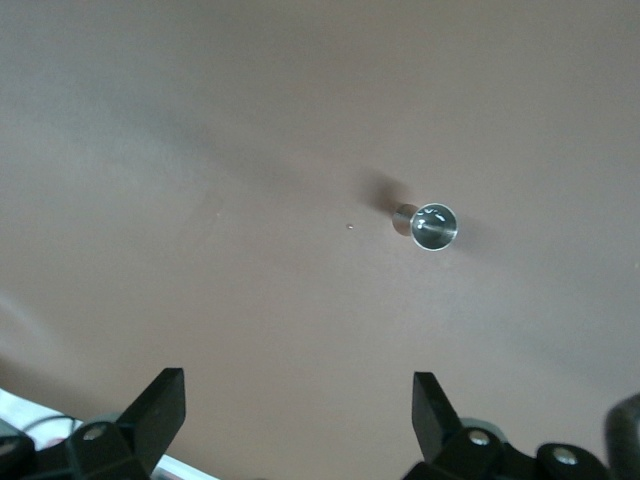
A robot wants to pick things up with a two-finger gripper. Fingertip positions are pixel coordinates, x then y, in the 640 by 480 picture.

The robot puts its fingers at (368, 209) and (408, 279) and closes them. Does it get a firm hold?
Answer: No

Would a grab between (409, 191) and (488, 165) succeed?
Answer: No

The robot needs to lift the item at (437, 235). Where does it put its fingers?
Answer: [[416, 254], [435, 194]]

